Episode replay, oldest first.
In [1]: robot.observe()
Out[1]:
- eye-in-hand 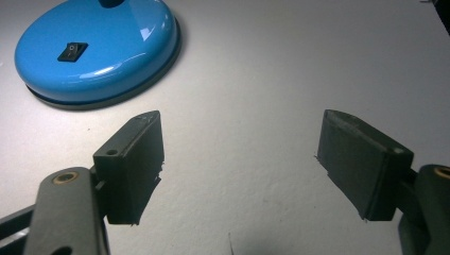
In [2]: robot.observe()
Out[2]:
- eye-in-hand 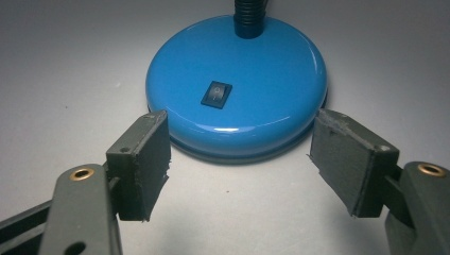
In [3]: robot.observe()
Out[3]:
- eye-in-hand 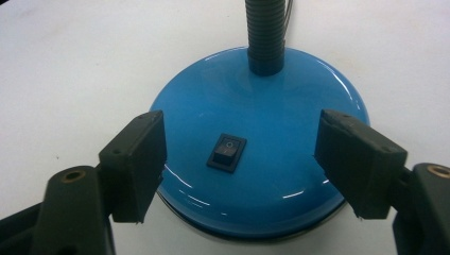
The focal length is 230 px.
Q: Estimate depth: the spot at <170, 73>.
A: Approximately 8.5 in
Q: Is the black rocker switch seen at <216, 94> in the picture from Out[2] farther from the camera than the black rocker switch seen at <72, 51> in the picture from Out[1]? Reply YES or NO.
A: NO
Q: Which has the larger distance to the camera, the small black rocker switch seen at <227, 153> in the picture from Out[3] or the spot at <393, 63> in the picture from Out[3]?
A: The spot at <393, 63> in the picture from Out[3]
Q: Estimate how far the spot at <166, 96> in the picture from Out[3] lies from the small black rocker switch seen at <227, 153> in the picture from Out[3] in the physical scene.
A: Approximately 2.6 in
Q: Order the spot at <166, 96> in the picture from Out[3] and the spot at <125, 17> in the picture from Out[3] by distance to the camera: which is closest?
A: The spot at <166, 96> in the picture from Out[3]
